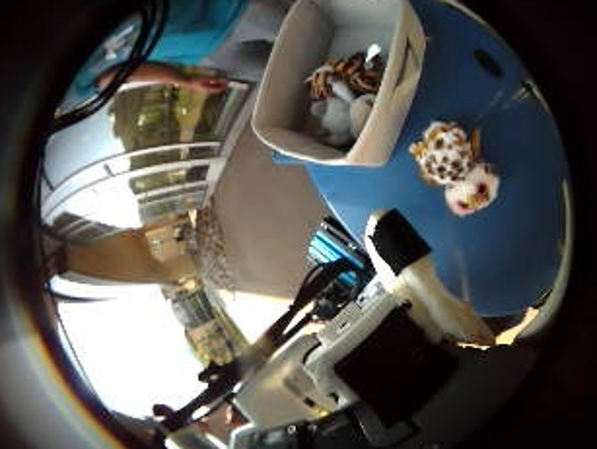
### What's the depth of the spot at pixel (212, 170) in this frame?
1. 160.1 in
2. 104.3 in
2.

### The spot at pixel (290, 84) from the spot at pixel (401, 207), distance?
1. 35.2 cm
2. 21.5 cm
1.

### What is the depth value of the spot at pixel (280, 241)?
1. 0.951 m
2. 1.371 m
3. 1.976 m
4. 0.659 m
3.

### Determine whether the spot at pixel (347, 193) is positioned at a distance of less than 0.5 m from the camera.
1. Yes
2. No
1.

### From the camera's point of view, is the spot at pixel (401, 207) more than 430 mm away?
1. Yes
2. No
2.

